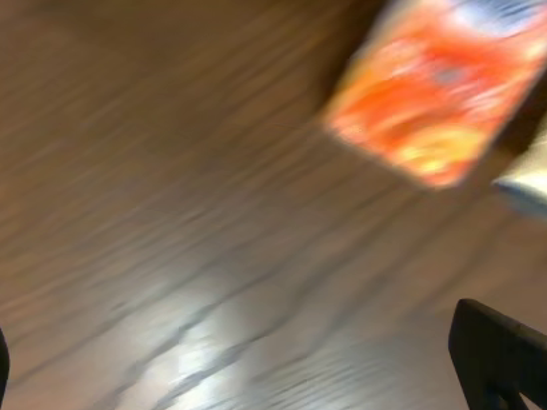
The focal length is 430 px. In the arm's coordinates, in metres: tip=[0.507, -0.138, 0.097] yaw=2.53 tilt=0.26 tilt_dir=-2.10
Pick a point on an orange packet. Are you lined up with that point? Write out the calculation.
Orange packet: at (475, 27)
Spot straight below the gripper: (223, 229)
Offset right in the picture: about 0.089 m
Offset up in the picture: about 0.082 m
Picture right, in the arm's axes = (cos(yaw), sin(yaw)) = (cos(2.53), sin(2.53)) = (-0.819, 0.574)
Picture up, in the arm's axes = (-sin(yaw), cos(yaw)) = (-0.574, -0.819)
Move = offset right * picture right + offset up * picture up = 0.089 * (-0.819, 0.574) + 0.082 * (-0.574, -0.819) = (-0.120, -0.016) m
New position = tip + move = (0.507, -0.138) + (-0.120, -0.016) = (0.387, -0.154) m
Distance to move = sqrt((-0.120)^2 + (-0.016)^2) = 0.121 m
Lined up (within 0.02 m)? 0.121 >= 0.02, so no
